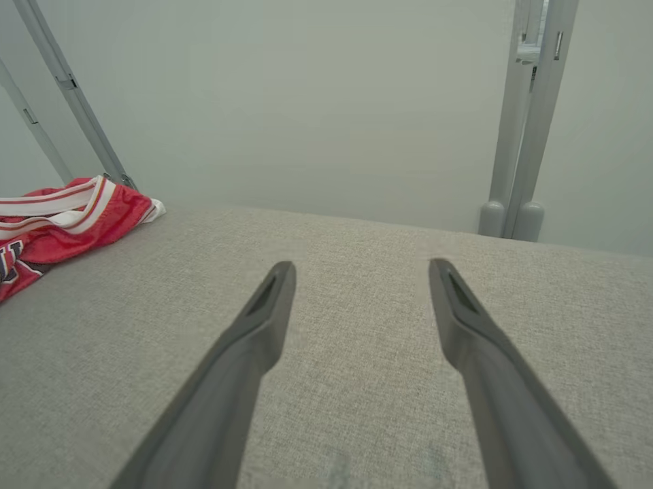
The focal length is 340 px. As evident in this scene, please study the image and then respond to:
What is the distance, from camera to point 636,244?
0.480 metres

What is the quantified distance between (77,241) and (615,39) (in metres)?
0.661

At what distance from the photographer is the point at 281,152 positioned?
26.43 inches

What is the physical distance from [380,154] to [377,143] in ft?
0.065

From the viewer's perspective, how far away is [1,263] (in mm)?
327

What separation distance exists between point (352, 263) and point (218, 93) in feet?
1.739

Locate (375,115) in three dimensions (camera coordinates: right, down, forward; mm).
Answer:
(81, -214, 548)

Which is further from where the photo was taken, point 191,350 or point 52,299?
point 52,299

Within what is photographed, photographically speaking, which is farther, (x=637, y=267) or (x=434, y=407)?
(x=637, y=267)

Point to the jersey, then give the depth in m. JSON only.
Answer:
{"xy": [16, 238], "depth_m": 0.349}

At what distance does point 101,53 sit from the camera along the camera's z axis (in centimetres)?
71.5

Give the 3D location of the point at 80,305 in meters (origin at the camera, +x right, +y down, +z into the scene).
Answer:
(-0.213, 0.053, 0.299)

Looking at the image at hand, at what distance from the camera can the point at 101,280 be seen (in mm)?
326

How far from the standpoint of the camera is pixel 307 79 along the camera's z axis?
1.847 ft

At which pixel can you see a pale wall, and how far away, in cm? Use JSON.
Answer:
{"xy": [289, 101], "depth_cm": 60.0}

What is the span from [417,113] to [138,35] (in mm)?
561

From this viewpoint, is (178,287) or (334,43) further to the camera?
(334,43)

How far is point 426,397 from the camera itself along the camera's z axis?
183 millimetres

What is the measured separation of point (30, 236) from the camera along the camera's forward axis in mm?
355
